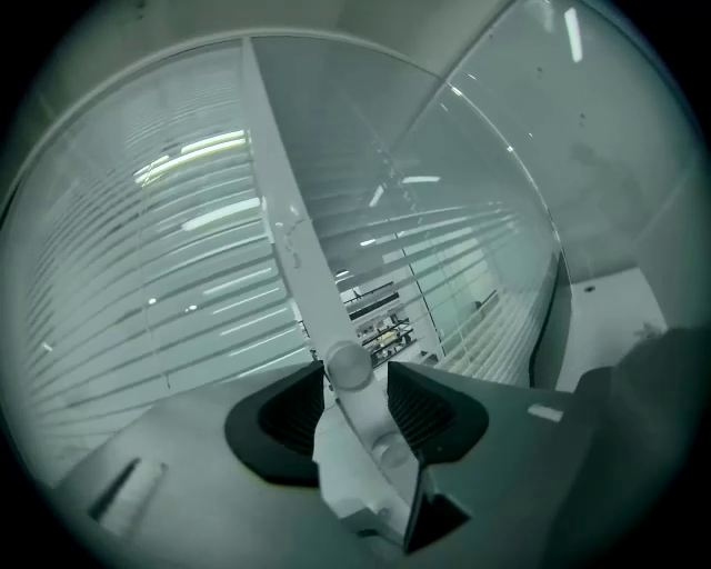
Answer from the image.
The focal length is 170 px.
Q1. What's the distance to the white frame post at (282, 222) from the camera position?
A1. 12.3cm

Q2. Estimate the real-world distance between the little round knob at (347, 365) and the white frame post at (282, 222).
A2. 11.8cm

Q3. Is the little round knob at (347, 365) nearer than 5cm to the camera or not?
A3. no

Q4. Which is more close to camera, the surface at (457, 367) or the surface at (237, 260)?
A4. the surface at (237, 260)

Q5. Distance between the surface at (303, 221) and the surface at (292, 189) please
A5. 3.5cm

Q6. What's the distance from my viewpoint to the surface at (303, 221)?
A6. 12.8cm

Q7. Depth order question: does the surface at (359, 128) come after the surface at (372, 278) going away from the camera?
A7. yes

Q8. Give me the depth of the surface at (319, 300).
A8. 12.1cm

